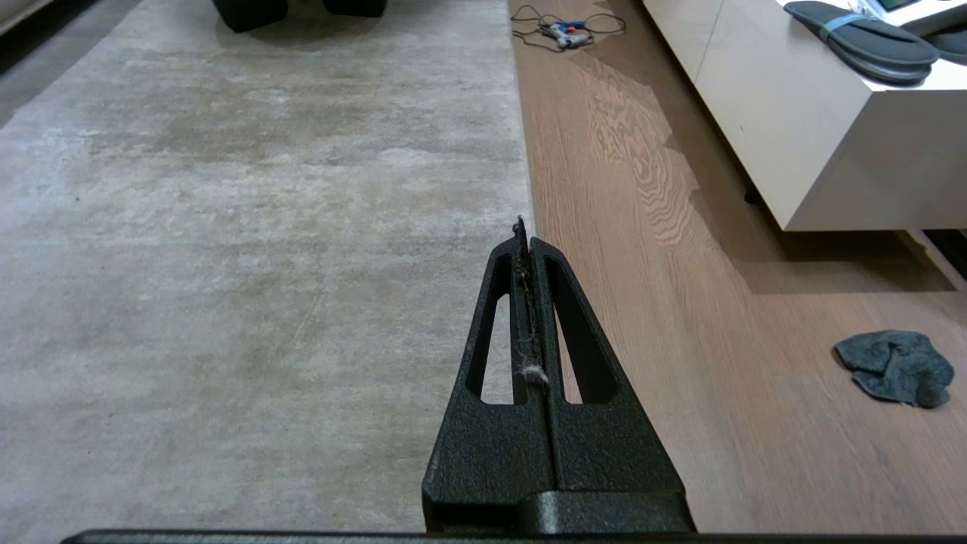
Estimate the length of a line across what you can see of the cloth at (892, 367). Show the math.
Actual size ≈ 12.3 cm
Endpoints: (886, 400), (899, 330)
Apparent size = sqrt((899 - 886)^2 + (400 - 330)^2) = 71 px
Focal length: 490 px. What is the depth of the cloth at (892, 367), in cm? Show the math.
Depth = focal length * actual size / apparent size = 490 * 12.3 / 71 = 84.9 cm
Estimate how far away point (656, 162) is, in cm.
126.1
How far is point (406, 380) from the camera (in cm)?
84.0
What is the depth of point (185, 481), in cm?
73.7
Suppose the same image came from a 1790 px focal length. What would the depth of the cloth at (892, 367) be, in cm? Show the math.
Depth = focal length * actual size / apparent size = 1790 * 12.3 / 71 = 310.1 cm
